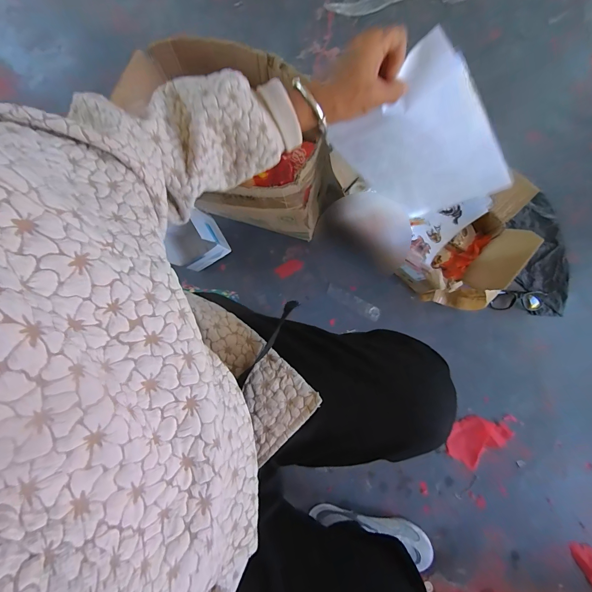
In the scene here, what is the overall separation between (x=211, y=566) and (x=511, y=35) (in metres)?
1.33

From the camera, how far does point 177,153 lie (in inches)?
11.80

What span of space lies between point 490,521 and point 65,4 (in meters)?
1.68

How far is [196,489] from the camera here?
0.691ft

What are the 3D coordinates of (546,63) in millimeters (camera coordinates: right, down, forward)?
(718, -667, 846)

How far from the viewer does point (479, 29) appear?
86.7 centimetres

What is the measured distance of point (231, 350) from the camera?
0.34 metres

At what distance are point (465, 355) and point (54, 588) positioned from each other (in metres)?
0.77

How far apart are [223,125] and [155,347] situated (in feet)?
0.67

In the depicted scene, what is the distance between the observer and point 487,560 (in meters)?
0.66

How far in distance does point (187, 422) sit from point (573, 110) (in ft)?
3.92

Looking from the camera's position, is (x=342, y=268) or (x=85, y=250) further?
(x=342, y=268)

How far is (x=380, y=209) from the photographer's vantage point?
1.778 ft

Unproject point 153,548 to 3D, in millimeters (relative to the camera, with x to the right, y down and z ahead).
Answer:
(-79, 142, 195)

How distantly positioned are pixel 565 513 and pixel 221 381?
839 mm

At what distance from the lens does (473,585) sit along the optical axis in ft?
2.19

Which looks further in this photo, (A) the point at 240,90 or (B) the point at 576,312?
(B) the point at 576,312

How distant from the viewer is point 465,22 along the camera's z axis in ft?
2.85

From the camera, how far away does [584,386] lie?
0.70 metres

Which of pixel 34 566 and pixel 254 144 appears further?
pixel 254 144

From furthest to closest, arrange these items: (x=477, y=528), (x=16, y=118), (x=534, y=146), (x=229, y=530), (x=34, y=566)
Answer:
(x=534, y=146)
(x=477, y=528)
(x=229, y=530)
(x=16, y=118)
(x=34, y=566)

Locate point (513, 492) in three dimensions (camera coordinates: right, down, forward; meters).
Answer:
(0.468, 0.419, 0.681)

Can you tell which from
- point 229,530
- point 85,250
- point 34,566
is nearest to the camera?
point 34,566
